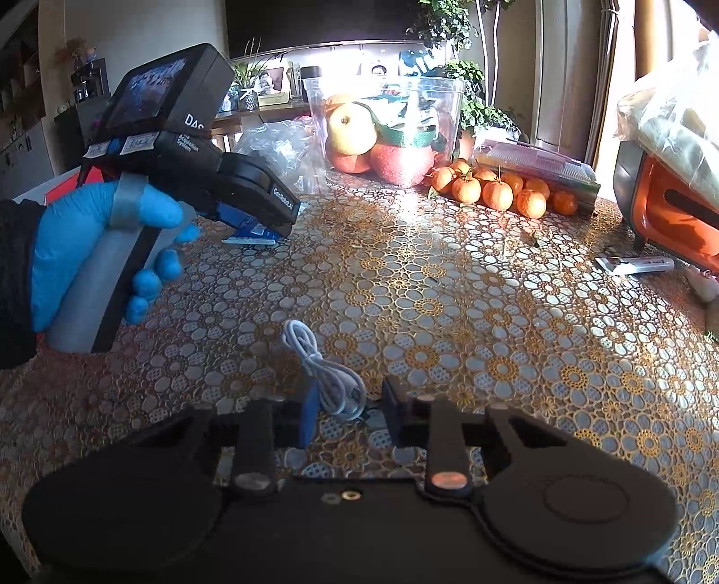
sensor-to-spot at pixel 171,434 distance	0.074 meters.
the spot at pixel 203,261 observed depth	0.289 meters.
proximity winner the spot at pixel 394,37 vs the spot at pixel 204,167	The spot at pixel 204,167.
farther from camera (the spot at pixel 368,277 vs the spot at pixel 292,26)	The spot at pixel 292,26.
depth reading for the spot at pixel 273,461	0.063 meters.
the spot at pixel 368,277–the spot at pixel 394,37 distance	1.699 meters.
